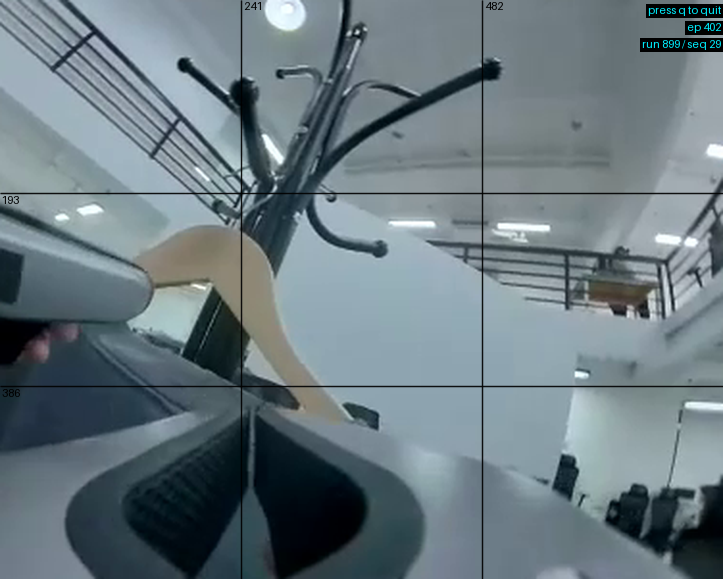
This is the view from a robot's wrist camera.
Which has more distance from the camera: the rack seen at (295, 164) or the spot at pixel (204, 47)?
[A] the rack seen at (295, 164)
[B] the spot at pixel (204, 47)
B
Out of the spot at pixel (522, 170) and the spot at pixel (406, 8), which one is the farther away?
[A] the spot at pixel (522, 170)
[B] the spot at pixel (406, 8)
A
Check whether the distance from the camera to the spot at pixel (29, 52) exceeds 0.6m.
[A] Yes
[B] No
A
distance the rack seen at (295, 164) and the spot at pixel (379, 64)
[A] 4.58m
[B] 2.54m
A
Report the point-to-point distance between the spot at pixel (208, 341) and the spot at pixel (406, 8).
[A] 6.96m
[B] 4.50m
B
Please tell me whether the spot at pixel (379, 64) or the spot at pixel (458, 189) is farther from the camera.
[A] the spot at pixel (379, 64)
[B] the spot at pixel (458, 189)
B
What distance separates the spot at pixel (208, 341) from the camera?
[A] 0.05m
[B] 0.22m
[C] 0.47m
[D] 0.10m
B
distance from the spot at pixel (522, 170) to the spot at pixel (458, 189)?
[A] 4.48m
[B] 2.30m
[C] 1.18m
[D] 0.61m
C
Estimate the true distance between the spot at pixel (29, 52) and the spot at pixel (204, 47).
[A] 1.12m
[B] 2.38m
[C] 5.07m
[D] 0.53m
B
